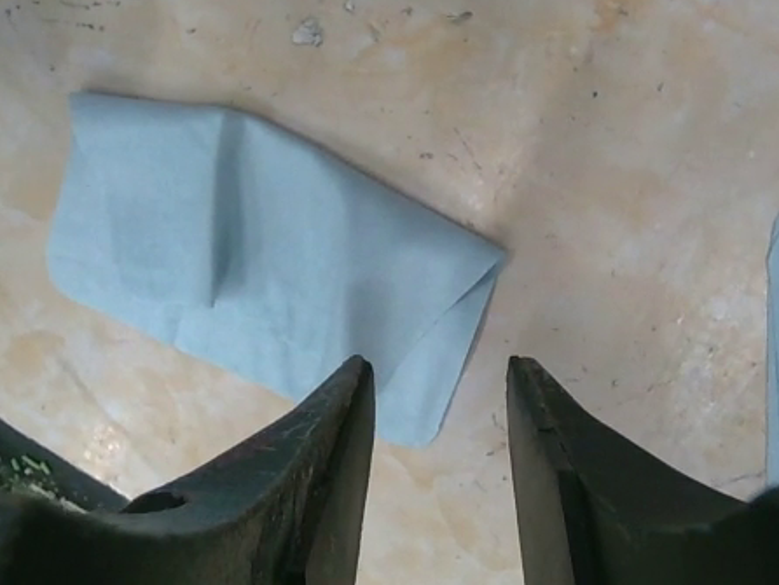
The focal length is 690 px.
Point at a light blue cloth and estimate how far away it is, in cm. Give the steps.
Pixel: (210, 227)
Edge pixels: (67, 167), (471, 344)
Span in the image = sqrt((471 - 67)^2 + (344 - 167)^2) = 441 px
True span ≈ 13.7 cm
Distance = focal length * true span / span in the image = 690 * 13.7 / 441 = 21.4 cm
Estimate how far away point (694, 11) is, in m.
0.173
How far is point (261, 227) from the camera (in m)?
0.203
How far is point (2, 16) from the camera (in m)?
0.208
